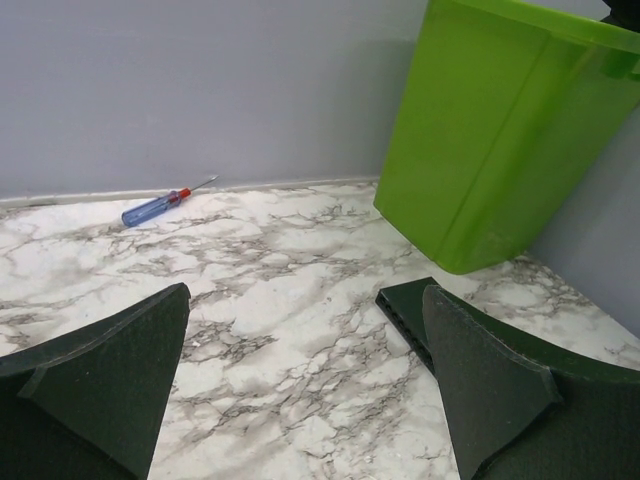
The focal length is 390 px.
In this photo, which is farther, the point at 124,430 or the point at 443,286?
the point at 443,286

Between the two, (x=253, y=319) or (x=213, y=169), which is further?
(x=213, y=169)

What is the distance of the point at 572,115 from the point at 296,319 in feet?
1.428

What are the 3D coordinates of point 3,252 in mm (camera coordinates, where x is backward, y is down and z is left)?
(-476, 9, 393)

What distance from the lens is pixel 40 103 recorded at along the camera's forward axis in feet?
1.691

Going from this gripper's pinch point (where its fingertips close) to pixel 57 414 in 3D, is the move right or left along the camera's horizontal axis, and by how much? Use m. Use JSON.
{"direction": "left", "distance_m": 0.046}

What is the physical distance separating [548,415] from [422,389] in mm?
418

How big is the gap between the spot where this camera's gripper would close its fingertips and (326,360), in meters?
0.328

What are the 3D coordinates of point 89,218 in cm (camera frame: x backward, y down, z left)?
(-56.0, -3.8, 33.7)

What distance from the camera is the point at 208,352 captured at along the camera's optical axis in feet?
1.411

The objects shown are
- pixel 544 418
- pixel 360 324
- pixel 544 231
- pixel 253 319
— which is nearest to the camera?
pixel 544 418

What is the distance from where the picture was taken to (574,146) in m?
0.554

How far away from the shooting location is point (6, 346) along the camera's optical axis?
0.383 metres

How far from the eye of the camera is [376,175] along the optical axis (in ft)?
2.883

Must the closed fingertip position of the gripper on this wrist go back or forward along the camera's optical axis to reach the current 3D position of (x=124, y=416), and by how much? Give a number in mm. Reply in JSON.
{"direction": "back", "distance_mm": 48}

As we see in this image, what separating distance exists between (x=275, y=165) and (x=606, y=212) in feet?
1.944

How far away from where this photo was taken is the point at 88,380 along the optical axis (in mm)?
86

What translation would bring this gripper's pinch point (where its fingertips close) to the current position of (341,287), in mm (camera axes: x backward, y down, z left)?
(-413, 42, -33)

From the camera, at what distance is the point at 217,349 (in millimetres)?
436

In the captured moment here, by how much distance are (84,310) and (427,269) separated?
0.487m

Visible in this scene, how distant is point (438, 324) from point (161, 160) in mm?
616

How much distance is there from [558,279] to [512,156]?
32.5cm

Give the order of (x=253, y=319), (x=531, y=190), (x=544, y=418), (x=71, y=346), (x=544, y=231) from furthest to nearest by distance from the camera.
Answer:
(x=544, y=231) > (x=531, y=190) > (x=253, y=319) > (x=71, y=346) > (x=544, y=418)

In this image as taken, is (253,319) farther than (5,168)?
No

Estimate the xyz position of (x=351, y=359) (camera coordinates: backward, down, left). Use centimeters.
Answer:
(-46.5, 13.6, -3.3)

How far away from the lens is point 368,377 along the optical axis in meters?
0.451

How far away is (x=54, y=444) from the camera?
76mm
